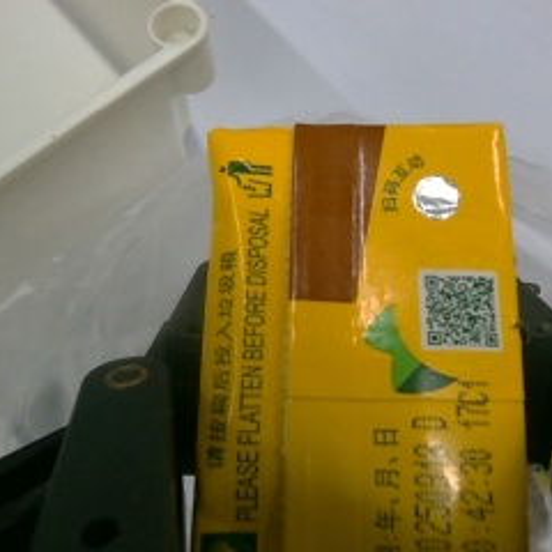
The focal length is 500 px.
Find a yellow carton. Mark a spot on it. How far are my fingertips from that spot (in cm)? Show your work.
Where the fingertips would meet: pixel (358, 304), depth: about 11.2 cm
Yellow carton: pixel (362, 447), depth: about 6.9 cm
Forward = object depth - fingertip depth = 6.9 - 11.2 = -4.3 cm
Right of the fingertips: about -0.3 cm
Down from the fingertips: about 1.7 cm
Distance = sqrt(forward^2 + right^2 + down^2) = sqrt((-4.3)^2 + (-0.3)^2 + 1.7^2) = 4.6 cm
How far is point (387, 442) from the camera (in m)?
0.069
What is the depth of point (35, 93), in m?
0.239
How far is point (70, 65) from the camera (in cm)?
24.5
